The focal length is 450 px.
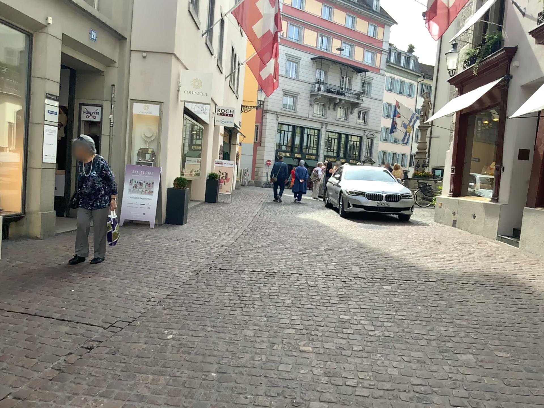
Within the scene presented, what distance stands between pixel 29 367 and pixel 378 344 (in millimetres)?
2338

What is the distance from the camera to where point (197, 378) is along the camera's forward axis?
2.73 m

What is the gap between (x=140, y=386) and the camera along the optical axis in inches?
103

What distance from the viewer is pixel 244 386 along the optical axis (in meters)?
2.63

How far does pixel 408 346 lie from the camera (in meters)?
3.28

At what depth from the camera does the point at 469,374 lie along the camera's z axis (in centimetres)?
287

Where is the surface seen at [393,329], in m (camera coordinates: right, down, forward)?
(1.00, 1.00, 3.62)

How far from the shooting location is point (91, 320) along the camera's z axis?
361cm

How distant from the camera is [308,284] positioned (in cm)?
491

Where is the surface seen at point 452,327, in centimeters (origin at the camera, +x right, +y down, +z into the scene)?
(151, 100, 368)

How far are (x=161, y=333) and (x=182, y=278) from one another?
1596mm

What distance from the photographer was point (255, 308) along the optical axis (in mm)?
4082

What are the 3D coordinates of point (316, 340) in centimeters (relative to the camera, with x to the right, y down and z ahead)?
(37, 101, 337)

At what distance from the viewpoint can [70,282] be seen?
4.50 meters
